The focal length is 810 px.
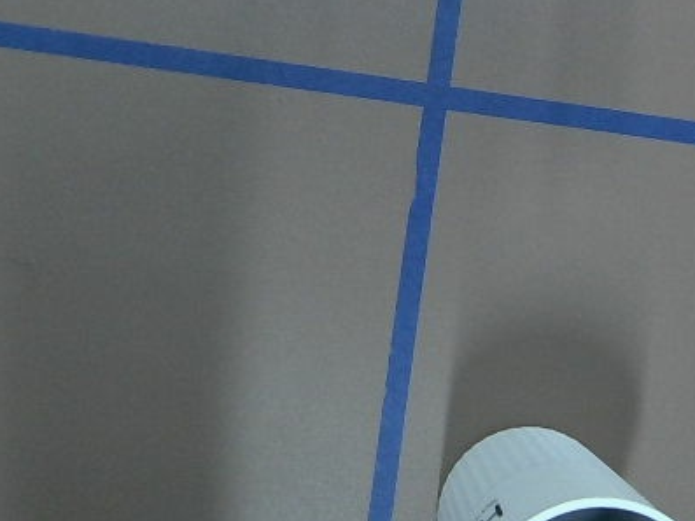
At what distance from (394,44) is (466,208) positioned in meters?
0.074

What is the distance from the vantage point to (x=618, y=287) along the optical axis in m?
0.337

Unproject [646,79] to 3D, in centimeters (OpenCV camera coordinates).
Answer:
(12.6, -7.7, 33.0)

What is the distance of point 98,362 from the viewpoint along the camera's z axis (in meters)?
0.337

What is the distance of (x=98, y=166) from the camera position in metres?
0.331

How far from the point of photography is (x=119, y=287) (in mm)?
335

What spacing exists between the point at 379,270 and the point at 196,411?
0.093m

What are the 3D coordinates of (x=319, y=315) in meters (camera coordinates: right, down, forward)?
(-0.011, 0.023, 0.337)

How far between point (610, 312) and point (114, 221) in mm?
208

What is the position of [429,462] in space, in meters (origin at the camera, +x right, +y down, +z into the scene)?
(0.035, 0.084, 0.342)

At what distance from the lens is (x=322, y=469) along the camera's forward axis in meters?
0.341

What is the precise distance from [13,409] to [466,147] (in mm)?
211

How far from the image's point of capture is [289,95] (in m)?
0.330

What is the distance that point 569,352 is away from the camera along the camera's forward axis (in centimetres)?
33.9

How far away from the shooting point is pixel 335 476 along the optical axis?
0.342 m

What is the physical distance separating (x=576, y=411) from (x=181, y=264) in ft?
0.577

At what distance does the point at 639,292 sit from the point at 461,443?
0.325 feet

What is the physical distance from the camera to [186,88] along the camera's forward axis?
329 mm
